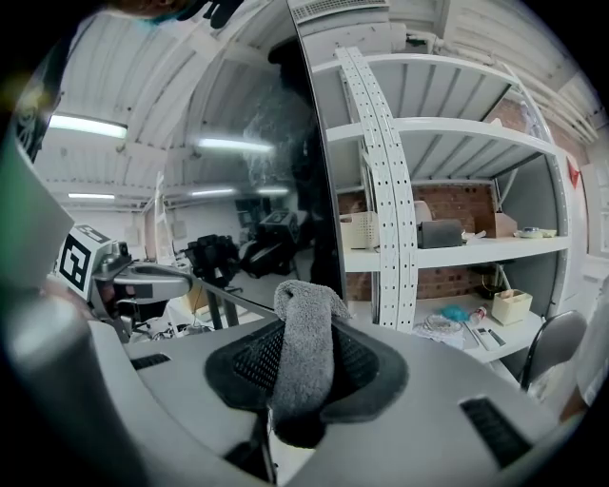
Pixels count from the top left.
Does the grey cloth seen at [306, 348] appear closer to the camera than pixel [381, 165] in this picture? True or false?
Answer:
True
Out of pixel [334, 322] and pixel [394, 183], which one is the farther away?
Answer:
Pixel [394, 183]
Looking at this photo, is pixel [347, 200] farther from the camera than pixel [390, 140]? True or false?
Answer:
True
Please report the distance between the lens and pixel [294, 334]. Measure in cm.
Answer:
Approximately 6.8 centimeters
So is pixel [340, 339] further from the camera than 4 centimeters, would you say? True or false?
Answer:
True
